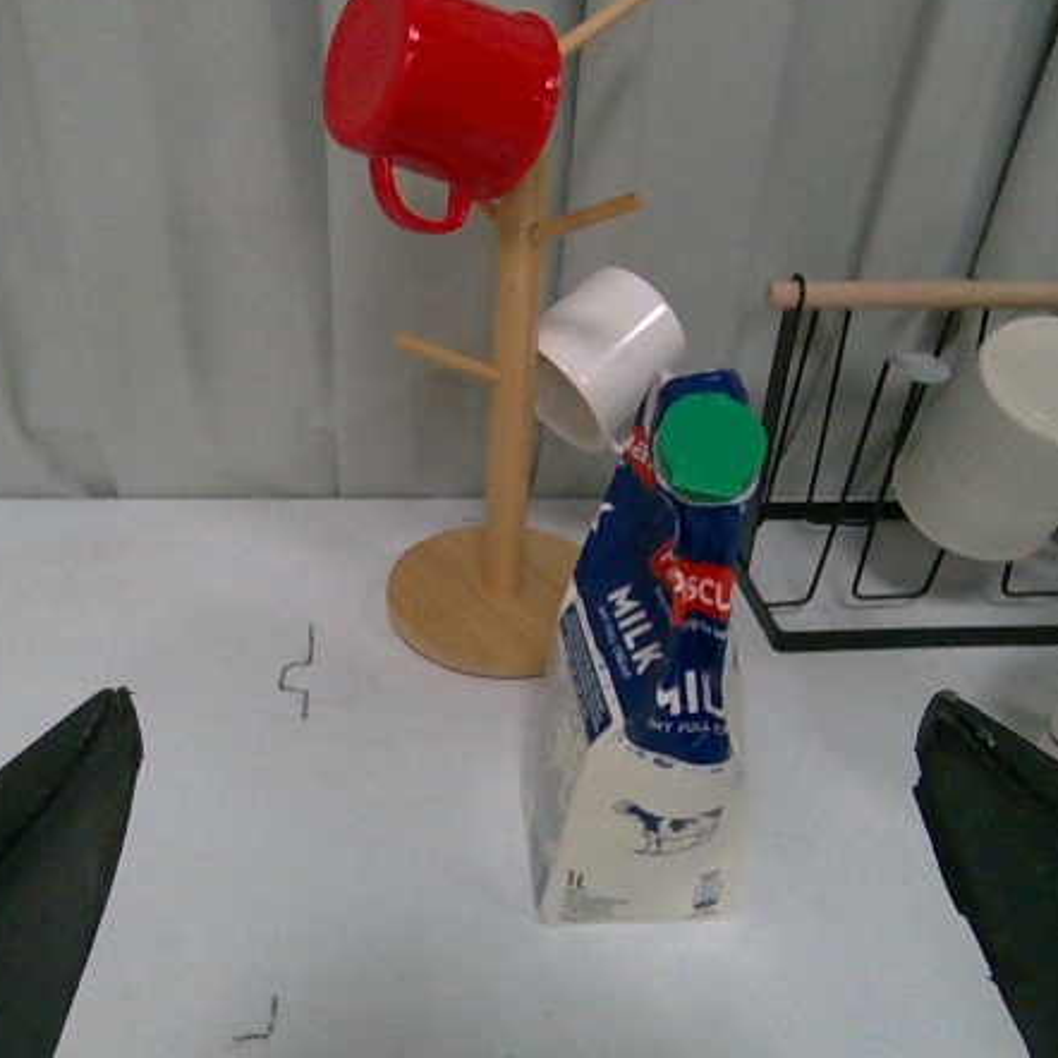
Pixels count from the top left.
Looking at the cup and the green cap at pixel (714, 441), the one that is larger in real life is the cup.
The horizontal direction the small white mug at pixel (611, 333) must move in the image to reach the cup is left.
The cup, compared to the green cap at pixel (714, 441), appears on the left side in the image.
